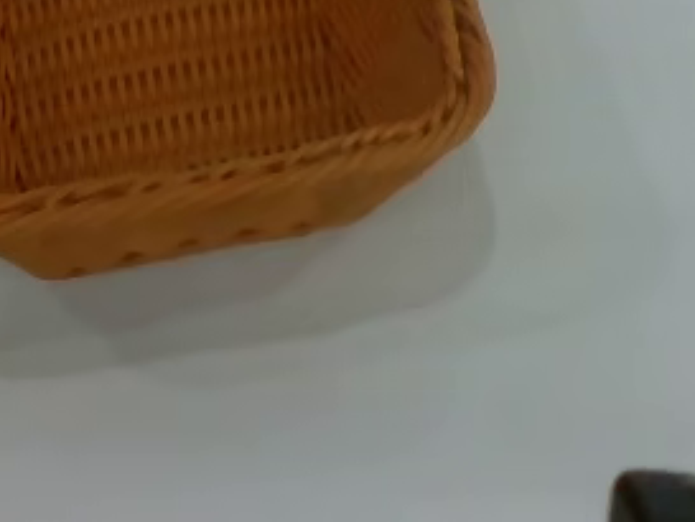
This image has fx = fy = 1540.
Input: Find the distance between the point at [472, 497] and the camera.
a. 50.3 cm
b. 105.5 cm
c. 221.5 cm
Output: a
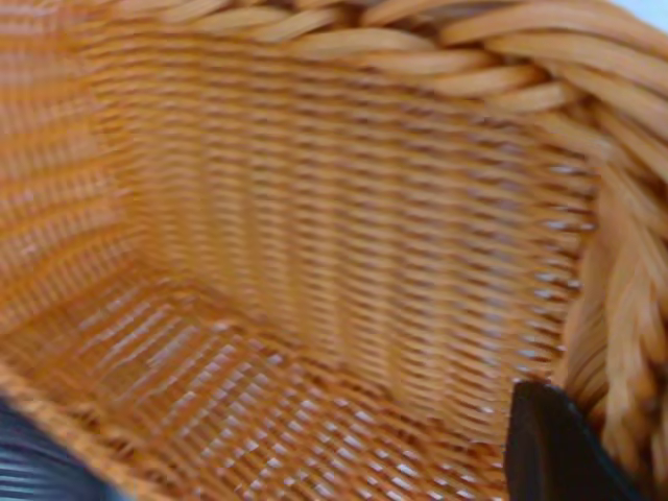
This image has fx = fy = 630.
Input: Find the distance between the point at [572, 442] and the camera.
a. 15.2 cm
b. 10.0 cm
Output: b
